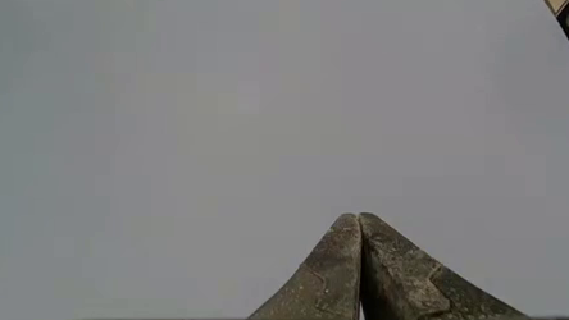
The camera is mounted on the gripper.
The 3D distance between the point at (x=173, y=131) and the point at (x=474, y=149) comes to 18.0 cm.
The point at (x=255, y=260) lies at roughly 21.8 cm from the camera.
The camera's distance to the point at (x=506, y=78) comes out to 25.2 cm.
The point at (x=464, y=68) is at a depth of 25.9 cm.
